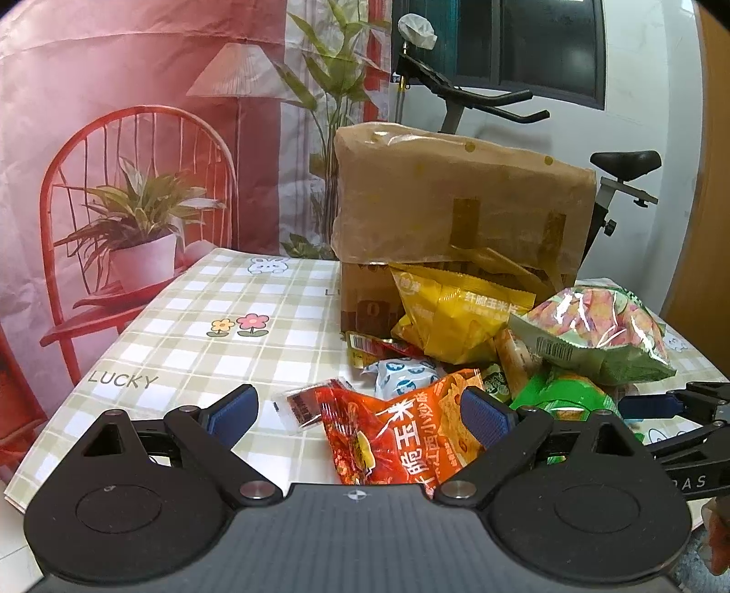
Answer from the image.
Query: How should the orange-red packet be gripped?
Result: Gently, without crushing it.
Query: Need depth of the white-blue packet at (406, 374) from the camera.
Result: 0.279 metres.
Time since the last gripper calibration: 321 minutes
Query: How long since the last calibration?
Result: 321 minutes
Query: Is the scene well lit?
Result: Yes, the scene is bright and easy to see.
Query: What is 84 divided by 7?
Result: It's 12.
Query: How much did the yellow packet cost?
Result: I can't tell its price from the photo.
